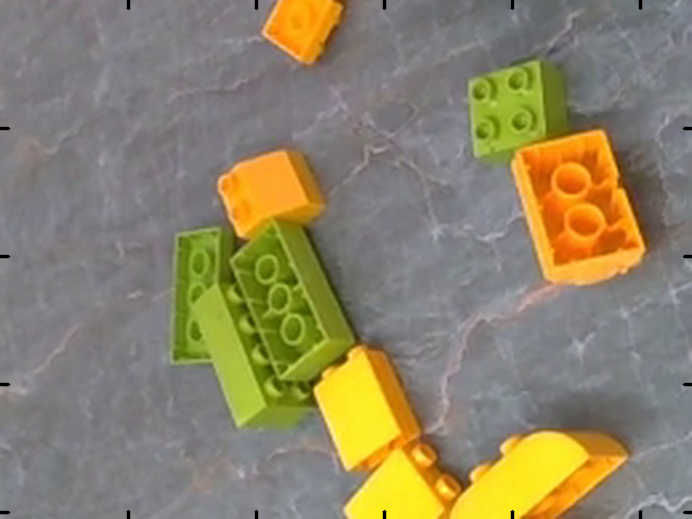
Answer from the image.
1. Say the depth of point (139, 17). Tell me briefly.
Looks like 581 mm.
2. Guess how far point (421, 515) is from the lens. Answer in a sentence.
The camera is 401 mm from point (421, 515).
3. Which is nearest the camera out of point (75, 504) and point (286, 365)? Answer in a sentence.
Point (286, 365) is in front.
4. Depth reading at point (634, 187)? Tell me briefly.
Looks like 380 mm.
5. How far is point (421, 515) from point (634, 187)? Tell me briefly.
Approximately 145 mm.
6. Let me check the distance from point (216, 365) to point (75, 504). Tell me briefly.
Estimated: 158 mm.
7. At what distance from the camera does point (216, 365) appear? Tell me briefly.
Roughly 459 mm.
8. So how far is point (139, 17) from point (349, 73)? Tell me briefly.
Somewhere around 168 mm.
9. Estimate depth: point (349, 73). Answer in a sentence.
It's 474 mm away.
